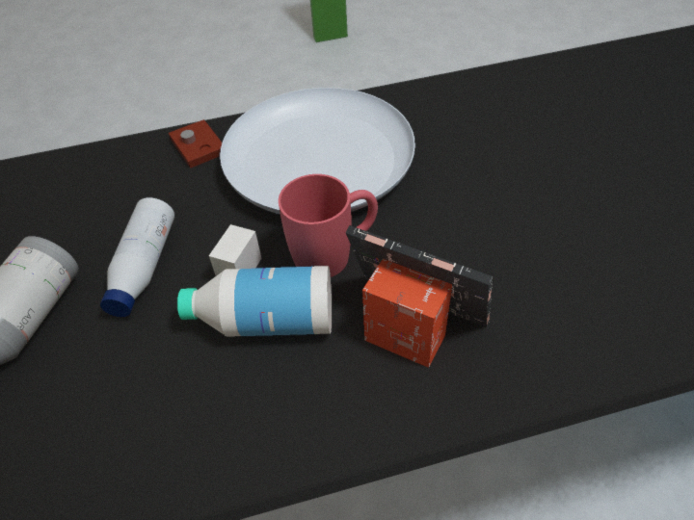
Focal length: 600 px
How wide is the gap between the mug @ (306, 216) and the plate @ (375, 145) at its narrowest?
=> 0.6 cm.
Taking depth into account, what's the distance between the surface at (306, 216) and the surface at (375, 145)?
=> 17.6 cm.
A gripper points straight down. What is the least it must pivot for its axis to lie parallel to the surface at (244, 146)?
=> 61°.
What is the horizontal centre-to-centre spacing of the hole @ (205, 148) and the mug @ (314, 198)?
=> 23.9 cm.
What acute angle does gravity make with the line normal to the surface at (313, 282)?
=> 6°.
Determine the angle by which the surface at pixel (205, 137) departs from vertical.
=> 90°.
